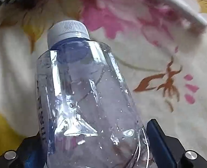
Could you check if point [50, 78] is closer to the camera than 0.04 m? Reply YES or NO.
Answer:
NO.
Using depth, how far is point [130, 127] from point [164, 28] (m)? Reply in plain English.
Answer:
As the crow flies, point [130, 127] to point [164, 28] is 0.11 m.
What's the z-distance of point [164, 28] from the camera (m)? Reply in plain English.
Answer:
The distance between the camera and point [164, 28] comes out to 0.15 m.
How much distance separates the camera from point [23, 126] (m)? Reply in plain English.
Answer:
Relative to the camera, point [23, 126] sits at a depth of 0.13 m.
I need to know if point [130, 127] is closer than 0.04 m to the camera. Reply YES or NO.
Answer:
NO.
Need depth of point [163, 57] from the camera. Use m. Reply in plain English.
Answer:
From the lens, point [163, 57] is about 0.14 m away.
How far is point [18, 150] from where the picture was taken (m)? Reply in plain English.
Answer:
The distance between the lens and point [18, 150] is 0.08 m.
